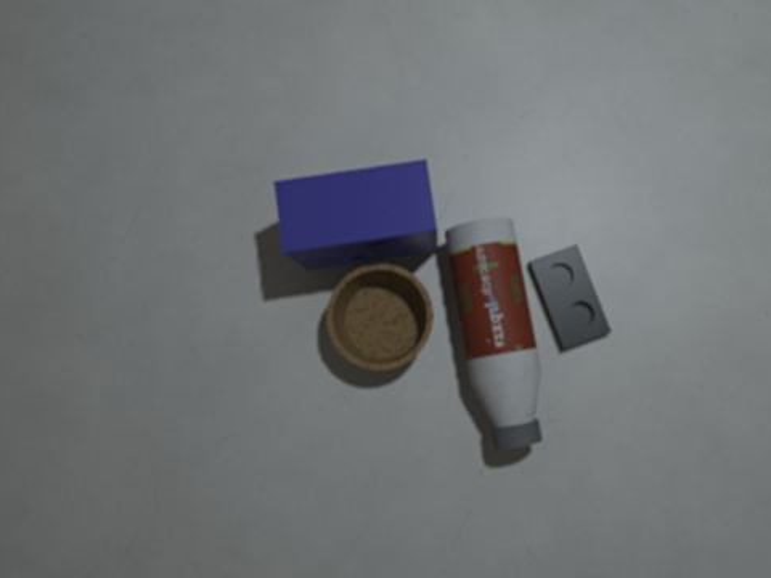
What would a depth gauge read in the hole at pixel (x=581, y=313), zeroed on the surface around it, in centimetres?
0.6
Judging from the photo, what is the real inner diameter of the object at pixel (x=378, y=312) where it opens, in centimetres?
5.8
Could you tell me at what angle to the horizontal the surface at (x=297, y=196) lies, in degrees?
0
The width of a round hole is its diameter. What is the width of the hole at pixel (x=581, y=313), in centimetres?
1.7
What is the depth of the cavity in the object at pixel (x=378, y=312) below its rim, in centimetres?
2.8
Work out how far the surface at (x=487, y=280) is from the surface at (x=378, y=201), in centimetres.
8.0
